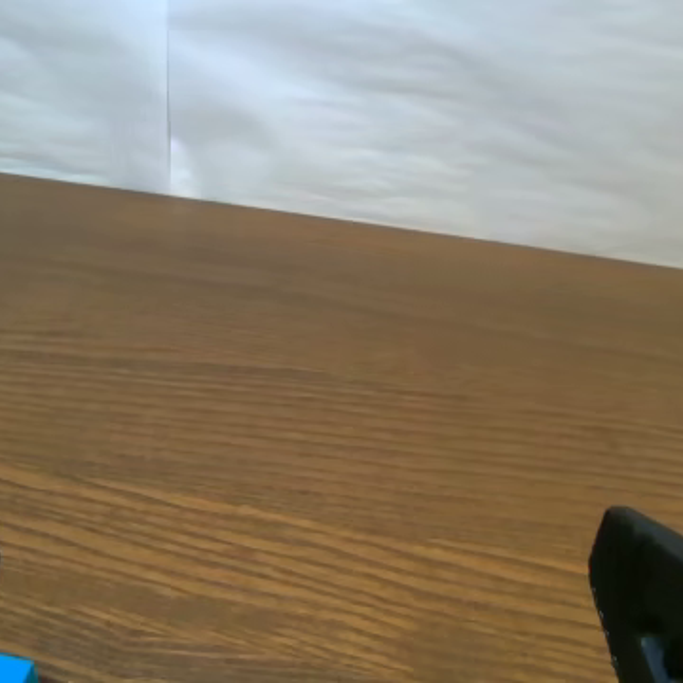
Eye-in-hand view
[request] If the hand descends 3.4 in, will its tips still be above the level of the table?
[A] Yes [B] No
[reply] [A]
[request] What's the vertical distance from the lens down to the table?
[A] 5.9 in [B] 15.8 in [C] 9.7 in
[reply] [C]
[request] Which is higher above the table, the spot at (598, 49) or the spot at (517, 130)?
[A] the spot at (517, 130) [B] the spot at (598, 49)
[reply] [B]
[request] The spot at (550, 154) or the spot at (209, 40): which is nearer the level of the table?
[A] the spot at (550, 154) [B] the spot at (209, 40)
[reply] [A]
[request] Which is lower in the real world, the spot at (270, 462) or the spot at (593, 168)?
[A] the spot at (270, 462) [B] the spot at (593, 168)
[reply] [A]
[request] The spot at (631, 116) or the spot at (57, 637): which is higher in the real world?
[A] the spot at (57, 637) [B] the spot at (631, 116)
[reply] [B]
